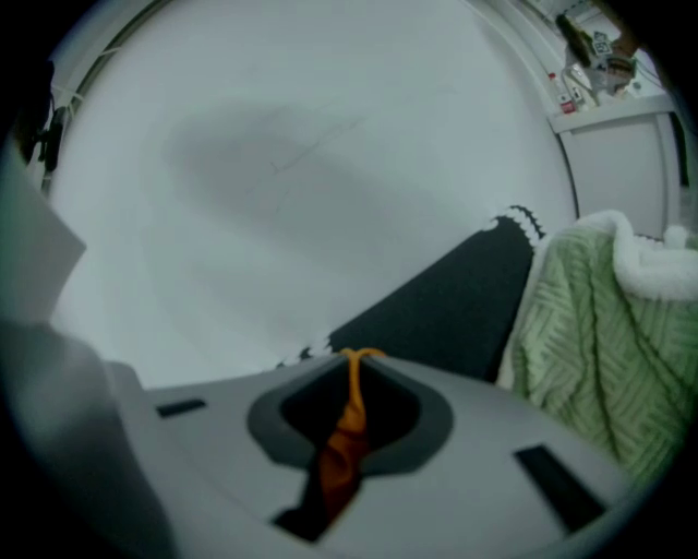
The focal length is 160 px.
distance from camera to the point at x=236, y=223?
about 9.7 inches
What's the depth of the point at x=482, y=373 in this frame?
about 8.8 inches
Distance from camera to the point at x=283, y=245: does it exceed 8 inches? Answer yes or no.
yes
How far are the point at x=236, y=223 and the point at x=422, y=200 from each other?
about 13.2 inches
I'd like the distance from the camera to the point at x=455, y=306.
about 9.5 inches
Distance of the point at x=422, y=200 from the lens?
about 10.6 inches
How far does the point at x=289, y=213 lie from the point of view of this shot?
about 10.0 inches
